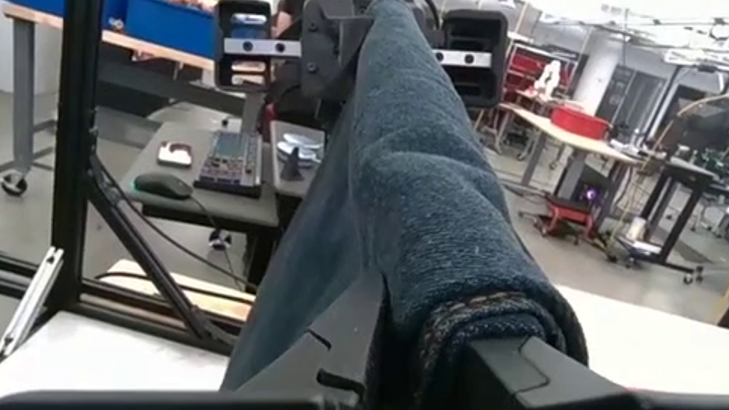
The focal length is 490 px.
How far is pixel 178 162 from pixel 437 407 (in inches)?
50.96

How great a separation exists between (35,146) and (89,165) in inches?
123.54

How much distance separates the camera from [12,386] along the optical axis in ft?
1.950

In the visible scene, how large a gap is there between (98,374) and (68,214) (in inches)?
9.13

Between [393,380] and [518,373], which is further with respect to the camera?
[393,380]

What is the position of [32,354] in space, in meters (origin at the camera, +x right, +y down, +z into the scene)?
(-0.459, 0.207, 0.649)

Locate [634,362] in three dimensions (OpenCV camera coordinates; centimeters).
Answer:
(55.9, 32.6, 99.0)

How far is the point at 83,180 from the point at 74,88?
133 mm

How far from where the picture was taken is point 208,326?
759mm

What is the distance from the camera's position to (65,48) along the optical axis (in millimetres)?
592

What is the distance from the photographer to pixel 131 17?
2.358 meters

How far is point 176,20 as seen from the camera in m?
2.408

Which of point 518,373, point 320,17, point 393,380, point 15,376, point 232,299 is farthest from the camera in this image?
point 232,299

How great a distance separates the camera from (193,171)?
124.9 centimetres

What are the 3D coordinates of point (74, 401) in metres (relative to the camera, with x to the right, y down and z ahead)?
(-0.020, 0.014, 0.033)

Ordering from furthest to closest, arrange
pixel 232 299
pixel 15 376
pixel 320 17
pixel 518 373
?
pixel 232 299
pixel 15 376
pixel 320 17
pixel 518 373

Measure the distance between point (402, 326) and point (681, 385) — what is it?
1.121 meters

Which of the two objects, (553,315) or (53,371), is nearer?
(553,315)

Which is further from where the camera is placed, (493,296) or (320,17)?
(320,17)

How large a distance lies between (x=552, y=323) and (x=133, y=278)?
902 mm

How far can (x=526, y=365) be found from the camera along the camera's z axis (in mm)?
63

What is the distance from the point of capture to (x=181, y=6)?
2391mm

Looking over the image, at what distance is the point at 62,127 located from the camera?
637mm
